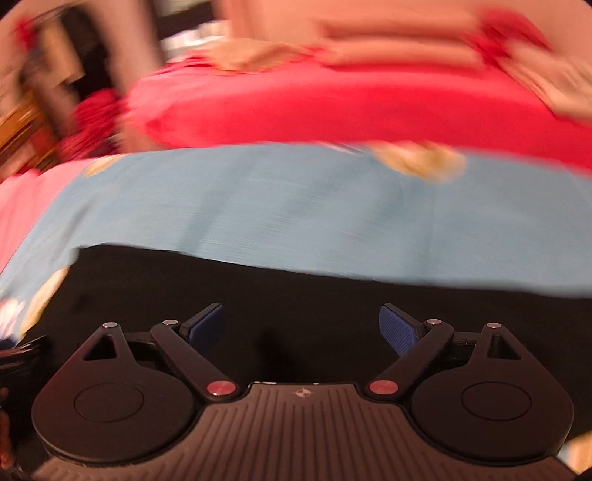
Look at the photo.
Q1. Nearer to camera: pixel 255,72, or pixel 334,174?
A1. Pixel 334,174.

Q2. Nearer to camera: pixel 122,202, or pixel 218,33?
A2. Pixel 122,202.

Q3. Nearer to camera: pixel 372,170, or pixel 495,143?
A3. Pixel 372,170.

Q4. Not the pixel distance, the real one: how far is pixel 255,72 from pixel 372,170?
A4. About 792 millimetres.

Q5. i need the depth for pixel 291,64
A5. About 841 millimetres.

Q6. Could you work out the distance between pixel 495,143 and pixel 334,174?
A6. About 584 millimetres.

